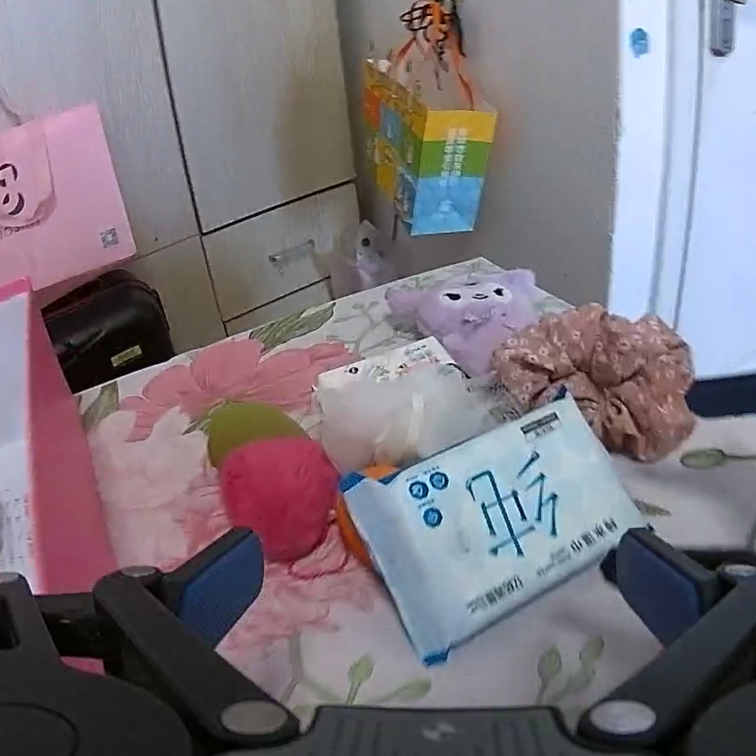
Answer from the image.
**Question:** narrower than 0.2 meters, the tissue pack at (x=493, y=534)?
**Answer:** Yes

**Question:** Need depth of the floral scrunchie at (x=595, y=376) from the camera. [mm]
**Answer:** 336 millimeters

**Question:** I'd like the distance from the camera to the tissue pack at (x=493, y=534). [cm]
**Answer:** 25.1 centimeters

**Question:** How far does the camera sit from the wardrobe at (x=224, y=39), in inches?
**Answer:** 36.2 inches

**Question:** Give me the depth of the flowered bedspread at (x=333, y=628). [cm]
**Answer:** 25.3 centimeters

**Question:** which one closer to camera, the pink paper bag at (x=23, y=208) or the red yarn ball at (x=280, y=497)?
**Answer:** The red yarn ball

